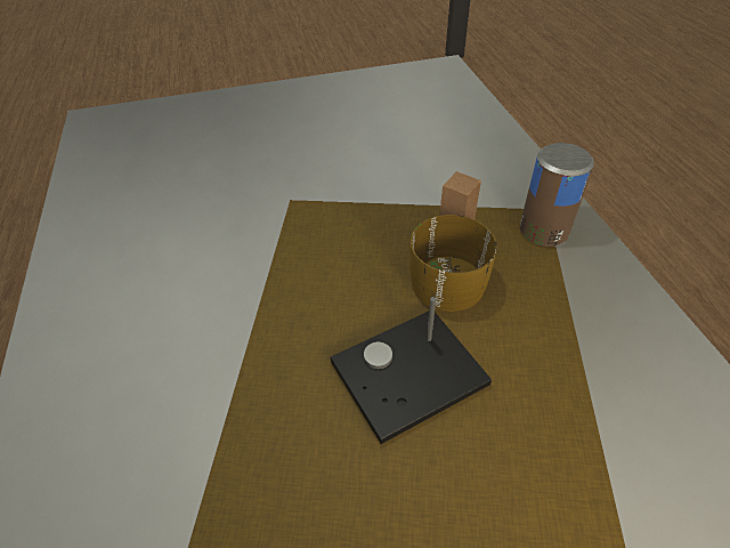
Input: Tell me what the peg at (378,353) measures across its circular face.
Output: 3 centimeters
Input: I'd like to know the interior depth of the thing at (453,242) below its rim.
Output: 7 centimeters
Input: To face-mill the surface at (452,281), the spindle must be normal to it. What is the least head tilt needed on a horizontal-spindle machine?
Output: 1°
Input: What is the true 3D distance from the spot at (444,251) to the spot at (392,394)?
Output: 22 centimeters
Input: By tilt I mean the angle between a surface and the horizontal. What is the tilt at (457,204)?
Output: 90°
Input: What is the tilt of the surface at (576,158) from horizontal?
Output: 0°
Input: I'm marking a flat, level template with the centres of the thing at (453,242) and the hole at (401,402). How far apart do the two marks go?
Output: 18 centimeters
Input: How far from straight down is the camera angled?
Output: 43°
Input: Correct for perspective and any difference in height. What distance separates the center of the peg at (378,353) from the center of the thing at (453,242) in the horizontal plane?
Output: 15 centimeters
